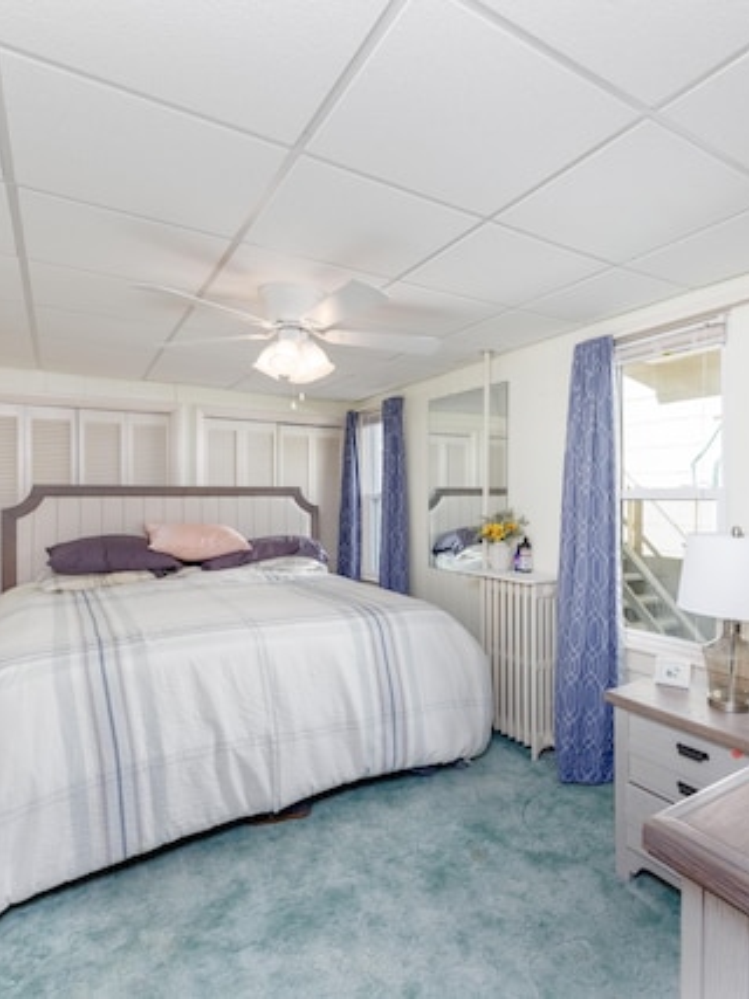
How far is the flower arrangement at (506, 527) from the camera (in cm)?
350.0
